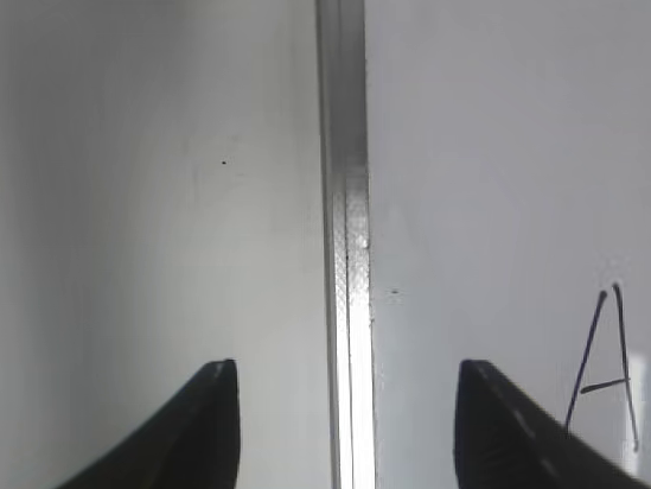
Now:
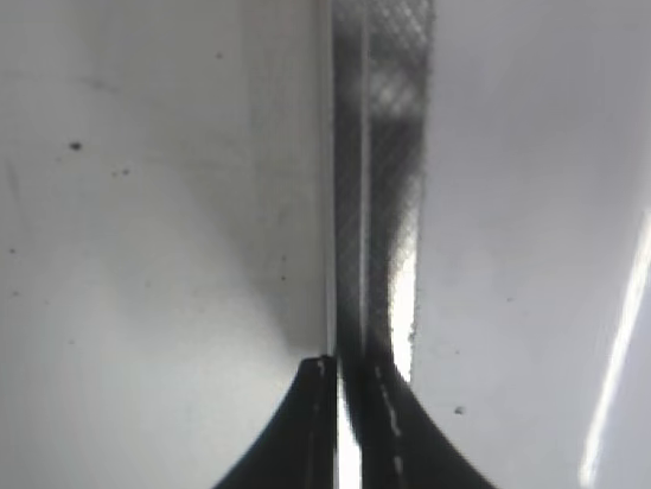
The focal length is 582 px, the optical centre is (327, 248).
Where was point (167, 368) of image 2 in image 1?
[245, 262]
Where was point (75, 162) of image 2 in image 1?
[221, 172]
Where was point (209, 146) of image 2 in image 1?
[268, 166]
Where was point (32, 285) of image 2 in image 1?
[197, 222]
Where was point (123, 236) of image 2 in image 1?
[233, 202]
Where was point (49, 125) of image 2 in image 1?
[214, 158]
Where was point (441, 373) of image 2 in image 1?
[361, 268]
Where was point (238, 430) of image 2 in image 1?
[273, 298]
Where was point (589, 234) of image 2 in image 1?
[411, 201]
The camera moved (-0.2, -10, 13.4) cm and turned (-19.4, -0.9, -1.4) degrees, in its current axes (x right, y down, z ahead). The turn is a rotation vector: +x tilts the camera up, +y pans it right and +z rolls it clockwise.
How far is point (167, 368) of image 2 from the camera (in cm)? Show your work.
In image 1: (245, 262)
Lens distortion: small
Without the rotation = (245, 262) rotated by (19.4, 0.9, 1.4) degrees = (253, 57)
Parallax in y = 57 - 368 = -311 px
Pixels from centre = 57 - 248 = -191 px
Depth = (focal length · move down - pixels from centre · move ahead) / parallax = (582 · (-10) - (-191) · 13.4) / (-311) = (-5820 - (-2559.4)) / (-311) = -3260.6 / (-311) = 10.5 cm
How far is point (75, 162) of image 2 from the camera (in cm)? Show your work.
In image 1: (221, 172)
Lens distortion: small
Without the rotation = (221, 172) rotated by (19.4, 0.9, 1.4) degrees = (224, -49)
Parallax in y = -49 - 162 = -211 px
Pixels from centre = -49 - 248 = -297 px
Depth = (focal length · move down - pixels from centre · move ahead) / parallax = (582 · (-10) - (-297) · 13.4) / (-211) = (-5820 - (-3979.8)) / (-211) = -1840.2 / (-211) = 8.7 cm
